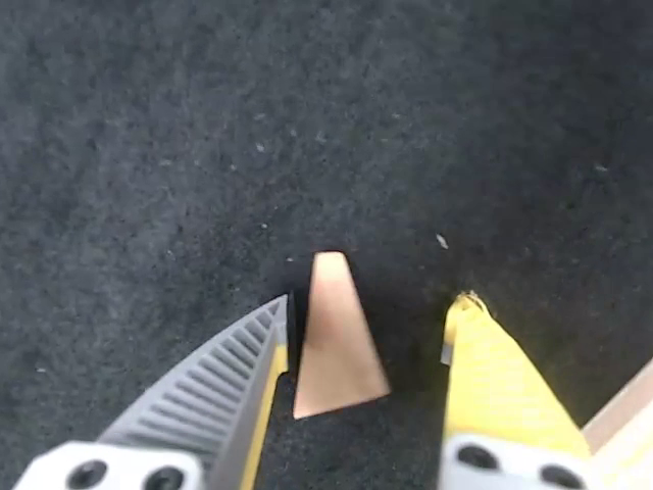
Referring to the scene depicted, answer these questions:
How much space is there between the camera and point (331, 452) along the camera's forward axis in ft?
0.43

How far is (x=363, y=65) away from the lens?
100 mm

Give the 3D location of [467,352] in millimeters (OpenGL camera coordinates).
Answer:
(32, -24, -99)

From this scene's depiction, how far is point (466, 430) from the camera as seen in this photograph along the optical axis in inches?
3.14

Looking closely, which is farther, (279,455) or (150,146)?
(279,455)

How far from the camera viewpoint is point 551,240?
0.11 meters

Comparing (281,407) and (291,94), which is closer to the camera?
(291,94)

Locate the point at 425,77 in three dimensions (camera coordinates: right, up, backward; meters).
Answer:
(0.024, 0.035, -0.102)

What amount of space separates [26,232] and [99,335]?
1.17 inches

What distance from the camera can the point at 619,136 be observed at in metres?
0.11

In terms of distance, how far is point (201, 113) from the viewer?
0.10m

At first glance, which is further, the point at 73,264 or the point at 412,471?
the point at 412,471

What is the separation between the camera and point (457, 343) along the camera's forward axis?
10.2cm

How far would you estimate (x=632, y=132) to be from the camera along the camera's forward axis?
0.352ft

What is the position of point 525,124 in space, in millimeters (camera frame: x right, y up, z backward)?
(48, 26, -106)

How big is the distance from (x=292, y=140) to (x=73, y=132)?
0.05 meters

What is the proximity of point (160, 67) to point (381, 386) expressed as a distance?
0.09 metres

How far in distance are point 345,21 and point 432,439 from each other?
0.360 feet

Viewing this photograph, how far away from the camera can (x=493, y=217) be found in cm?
11.2

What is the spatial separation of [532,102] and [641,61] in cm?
2.6

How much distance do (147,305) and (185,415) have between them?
38 millimetres
